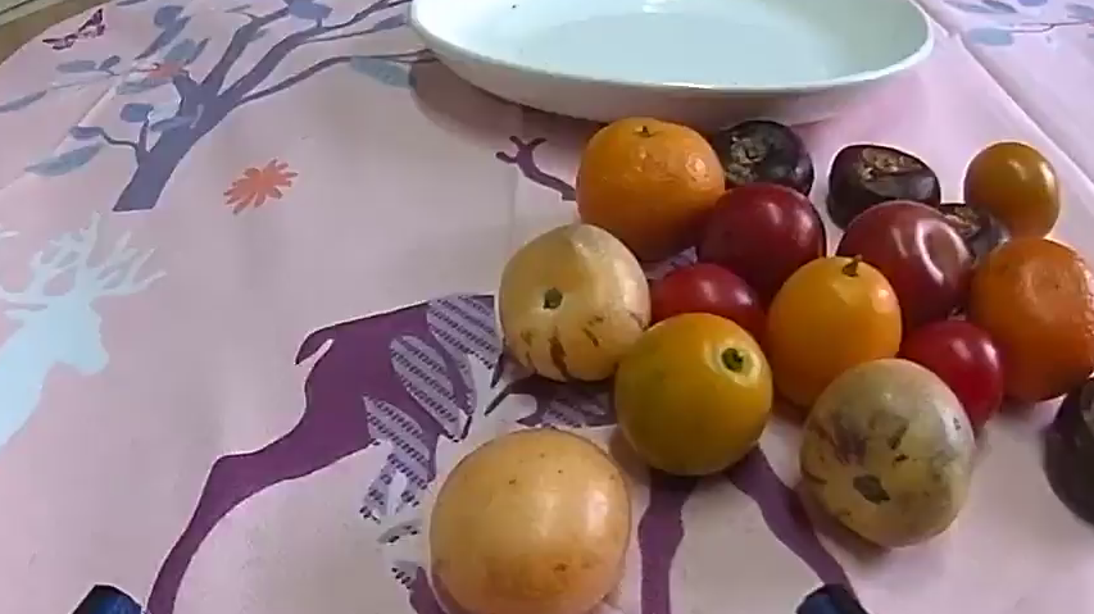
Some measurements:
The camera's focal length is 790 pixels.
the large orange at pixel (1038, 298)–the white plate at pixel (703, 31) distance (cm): 26
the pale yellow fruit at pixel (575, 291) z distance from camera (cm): 20
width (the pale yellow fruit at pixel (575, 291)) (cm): 4
